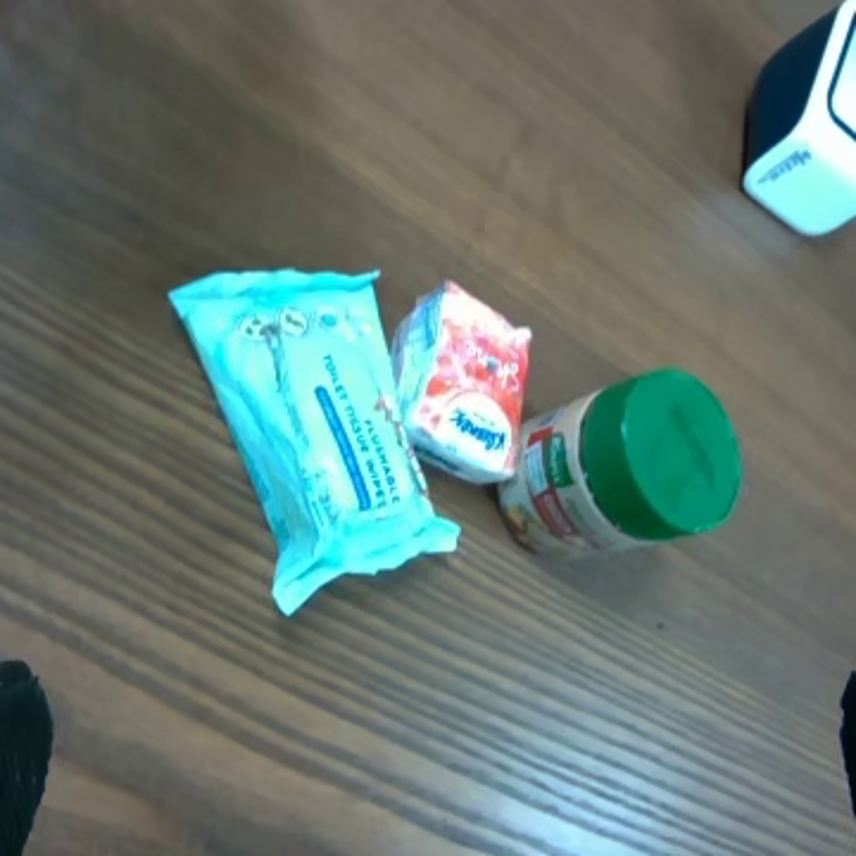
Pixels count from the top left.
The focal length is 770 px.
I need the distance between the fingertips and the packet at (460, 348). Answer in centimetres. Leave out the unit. 23.3
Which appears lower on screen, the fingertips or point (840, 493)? the fingertips
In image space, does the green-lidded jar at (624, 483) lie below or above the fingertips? above
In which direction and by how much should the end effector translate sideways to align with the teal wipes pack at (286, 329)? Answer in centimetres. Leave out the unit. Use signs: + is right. -5.9
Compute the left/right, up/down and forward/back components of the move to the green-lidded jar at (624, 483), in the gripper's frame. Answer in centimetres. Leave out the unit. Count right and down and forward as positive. (+6.5, +7.1, +17.7)
